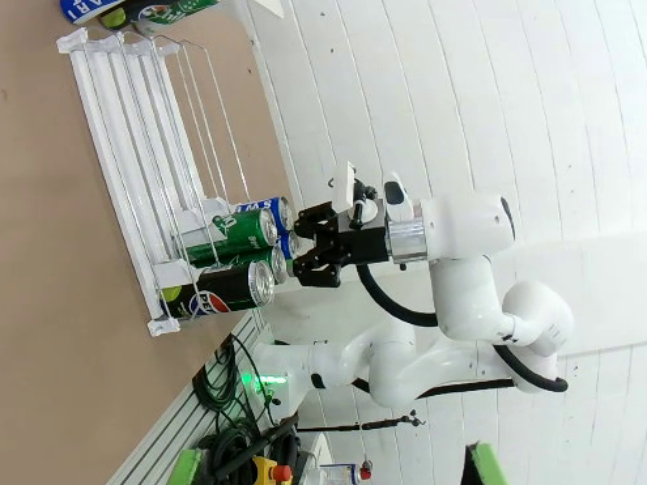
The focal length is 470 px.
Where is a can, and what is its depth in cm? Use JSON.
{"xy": [243, 286], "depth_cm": 52.6}
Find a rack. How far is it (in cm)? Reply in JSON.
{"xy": [130, 75], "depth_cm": 56.7}
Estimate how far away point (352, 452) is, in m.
2.477
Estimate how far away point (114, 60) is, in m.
0.535
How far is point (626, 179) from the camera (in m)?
1.537
